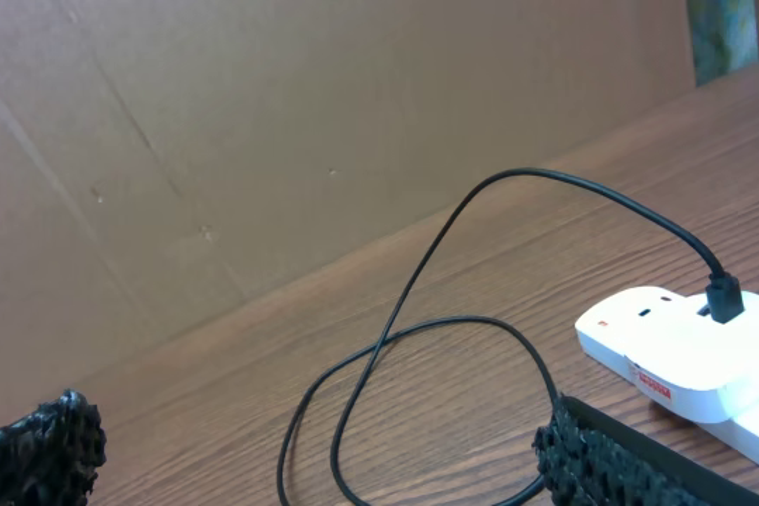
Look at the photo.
> Tell me the sideways offset of the black plug relative to the end effector. Answer in centimeters.
right: 19.5
> Distance from the jaw tips to the white adapter along the approach axis? Answer in centimeters.
10.4
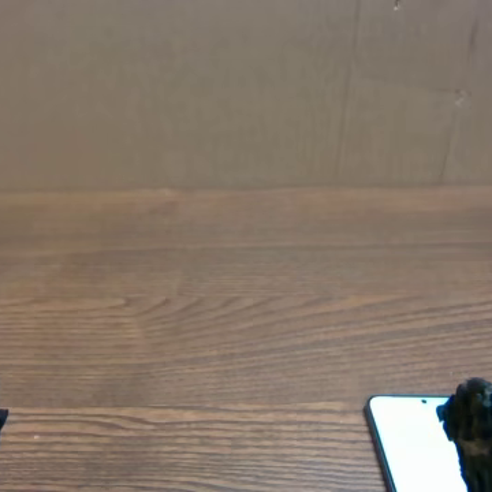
> Tell me the sideways offset of the phone relative to the end effector. Answer in centimeters.
right: 12.4
> Distance from the jaw tips to the phone along the approach axis? Answer in centimeters.
11.2
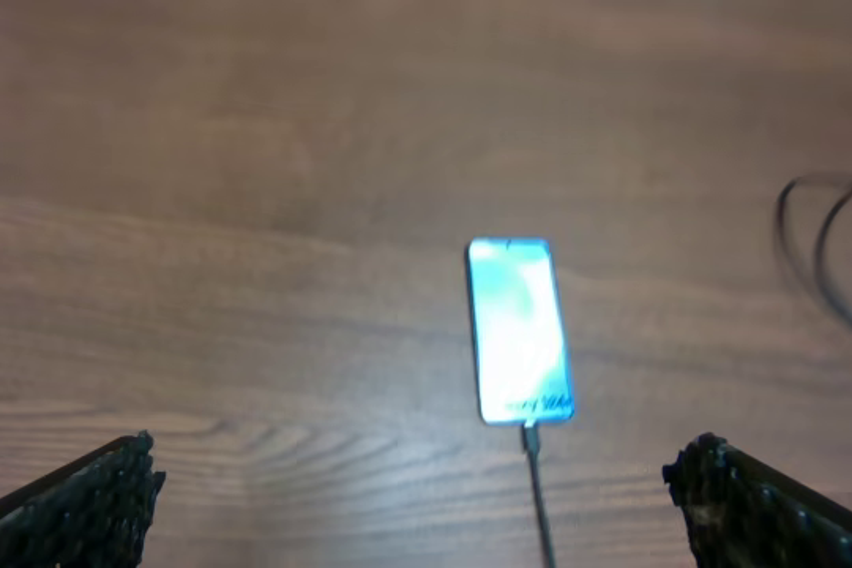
> Tell me the sideways offset of the phone relative to the end effector. Answer in centimeters.
right: 10.0
> Distance from the jaw tips to the phone along the approach axis? Answer in centimeters.
27.9
